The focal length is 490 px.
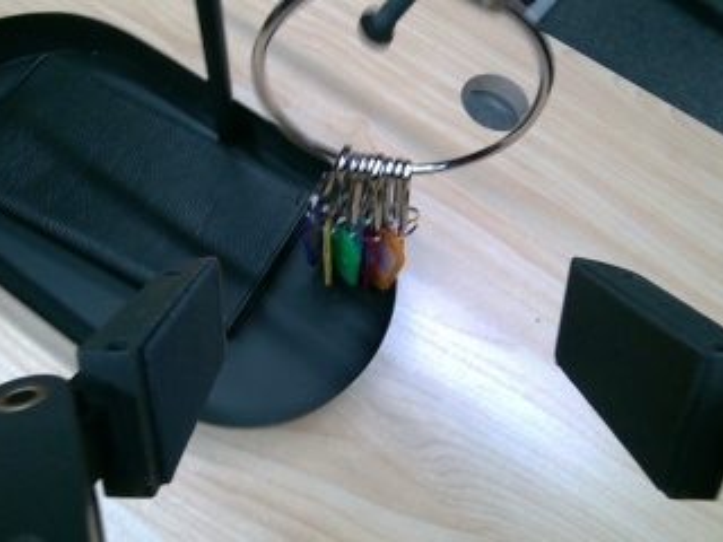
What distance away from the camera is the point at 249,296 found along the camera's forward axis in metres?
0.252

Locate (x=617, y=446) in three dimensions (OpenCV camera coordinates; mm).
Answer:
(143, 98, 275)

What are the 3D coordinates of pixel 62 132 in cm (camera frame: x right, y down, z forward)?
(-16.7, -7.7, 26.8)

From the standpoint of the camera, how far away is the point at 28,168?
0.258 metres

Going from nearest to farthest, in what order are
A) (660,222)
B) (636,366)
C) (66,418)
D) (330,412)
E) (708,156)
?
1. (66,418)
2. (636,366)
3. (330,412)
4. (660,222)
5. (708,156)

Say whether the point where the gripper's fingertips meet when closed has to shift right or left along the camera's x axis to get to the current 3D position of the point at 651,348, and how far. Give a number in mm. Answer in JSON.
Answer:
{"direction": "right", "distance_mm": 39}

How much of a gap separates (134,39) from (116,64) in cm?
2.9

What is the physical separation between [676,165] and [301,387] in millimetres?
304

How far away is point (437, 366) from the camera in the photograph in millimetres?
276

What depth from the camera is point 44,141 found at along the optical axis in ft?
0.867

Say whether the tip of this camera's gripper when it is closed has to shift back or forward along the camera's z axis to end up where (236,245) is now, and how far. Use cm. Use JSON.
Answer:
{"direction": "forward", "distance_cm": 14.8}

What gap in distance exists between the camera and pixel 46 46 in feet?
0.988

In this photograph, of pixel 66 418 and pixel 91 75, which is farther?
pixel 91 75

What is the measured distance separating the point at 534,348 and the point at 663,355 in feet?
0.729

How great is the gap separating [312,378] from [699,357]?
21.2 centimetres

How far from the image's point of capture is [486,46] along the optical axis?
1.201ft

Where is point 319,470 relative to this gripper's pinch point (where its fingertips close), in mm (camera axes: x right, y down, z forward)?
(-28, 95, 135)

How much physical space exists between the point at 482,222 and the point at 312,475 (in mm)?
180

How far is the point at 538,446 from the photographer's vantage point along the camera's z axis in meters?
0.269

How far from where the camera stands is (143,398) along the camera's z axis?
2.68 inches

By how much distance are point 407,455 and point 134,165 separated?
0.216 meters

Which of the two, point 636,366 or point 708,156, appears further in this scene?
point 708,156

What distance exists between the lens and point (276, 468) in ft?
0.805

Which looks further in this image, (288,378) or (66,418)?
(288,378)

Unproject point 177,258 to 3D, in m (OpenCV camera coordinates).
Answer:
(-0.096, -0.006, 0.255)

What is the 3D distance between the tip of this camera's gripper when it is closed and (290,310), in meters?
0.168

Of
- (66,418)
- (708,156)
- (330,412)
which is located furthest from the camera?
(708,156)
